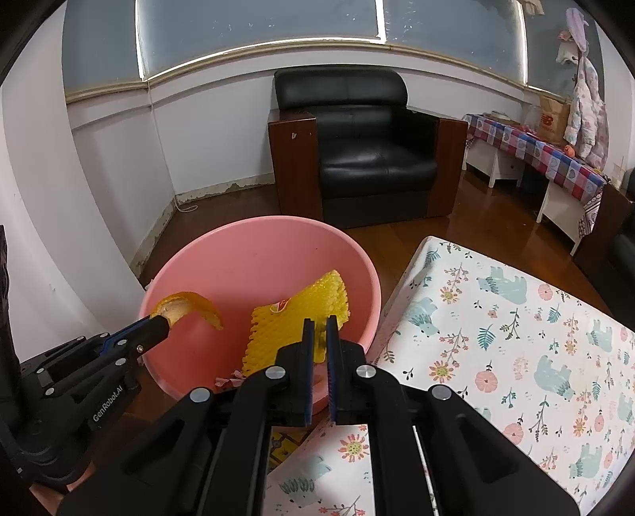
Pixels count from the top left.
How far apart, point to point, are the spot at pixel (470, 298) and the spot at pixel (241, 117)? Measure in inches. It's about 64.0 in.
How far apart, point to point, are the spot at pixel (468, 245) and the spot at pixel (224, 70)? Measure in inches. It's about 66.8 in.
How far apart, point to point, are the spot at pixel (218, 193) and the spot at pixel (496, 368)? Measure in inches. It's about 72.1 in.
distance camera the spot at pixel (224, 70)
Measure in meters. That's 1.070 m.
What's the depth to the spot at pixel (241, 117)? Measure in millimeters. 1334 mm.
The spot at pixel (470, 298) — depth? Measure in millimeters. 214 mm or so.
